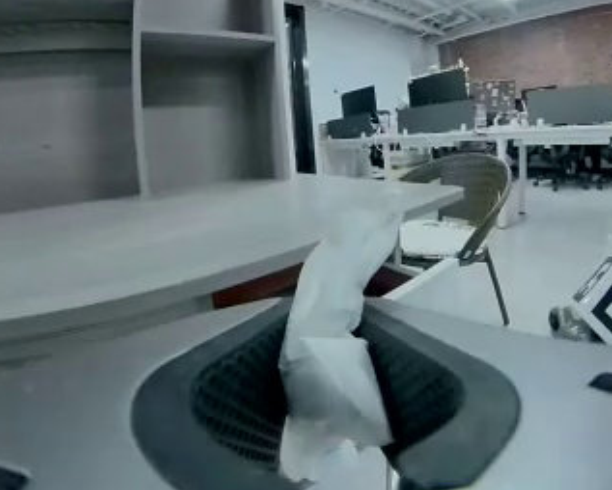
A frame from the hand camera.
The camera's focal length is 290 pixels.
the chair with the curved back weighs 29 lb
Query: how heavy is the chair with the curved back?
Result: it weighs 29 lb.
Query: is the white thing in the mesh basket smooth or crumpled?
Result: crumpled and twisted
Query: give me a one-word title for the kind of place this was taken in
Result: office
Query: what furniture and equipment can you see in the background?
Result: desks, monitors, a chair, shelves
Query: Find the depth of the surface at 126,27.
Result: The camera is 15.3 in from the surface at 126,27.
